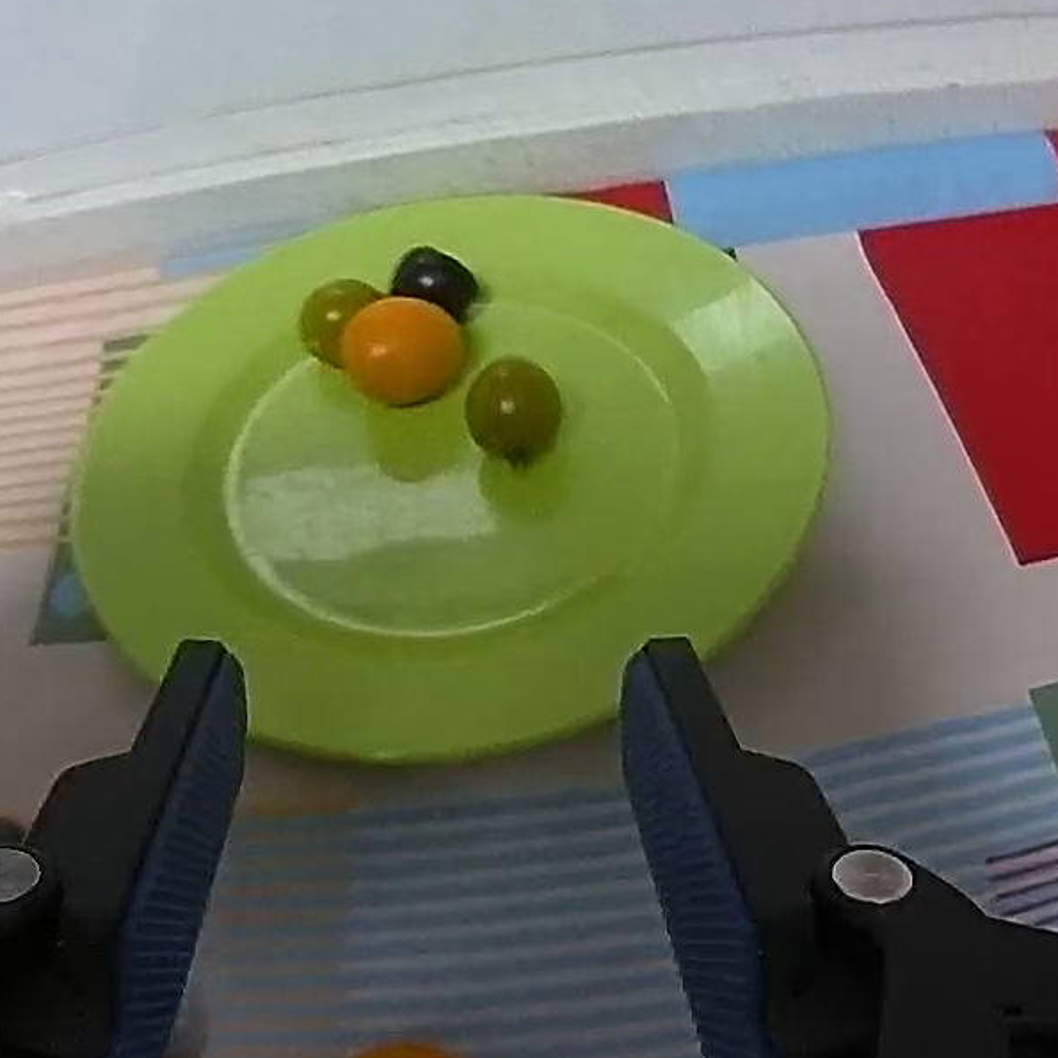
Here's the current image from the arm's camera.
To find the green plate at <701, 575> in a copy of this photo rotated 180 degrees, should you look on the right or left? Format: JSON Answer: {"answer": "left"}
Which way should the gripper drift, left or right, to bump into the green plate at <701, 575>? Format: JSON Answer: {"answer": "right"}
